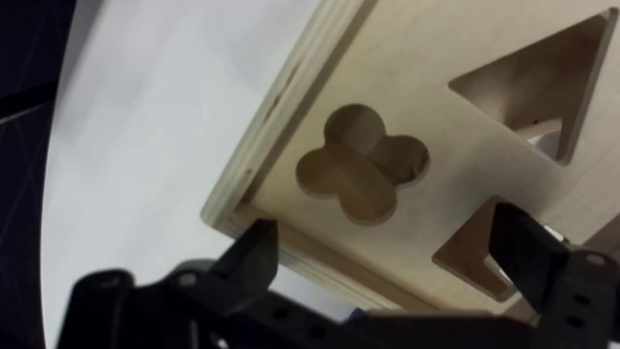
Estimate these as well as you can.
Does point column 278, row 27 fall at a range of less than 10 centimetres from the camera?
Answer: No
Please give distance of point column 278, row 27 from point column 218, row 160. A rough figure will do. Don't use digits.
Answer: Ten centimetres
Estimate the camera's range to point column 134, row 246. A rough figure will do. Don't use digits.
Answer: Thirty-three centimetres
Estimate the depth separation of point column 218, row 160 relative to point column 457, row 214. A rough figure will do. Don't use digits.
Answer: Fourteen centimetres
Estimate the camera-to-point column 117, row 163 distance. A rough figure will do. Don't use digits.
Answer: Thirty centimetres
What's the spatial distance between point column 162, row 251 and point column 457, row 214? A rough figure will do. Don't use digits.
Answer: Twenty-five centimetres
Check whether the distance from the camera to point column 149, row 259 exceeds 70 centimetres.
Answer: No
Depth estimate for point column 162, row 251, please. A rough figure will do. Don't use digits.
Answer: Thirty-three centimetres
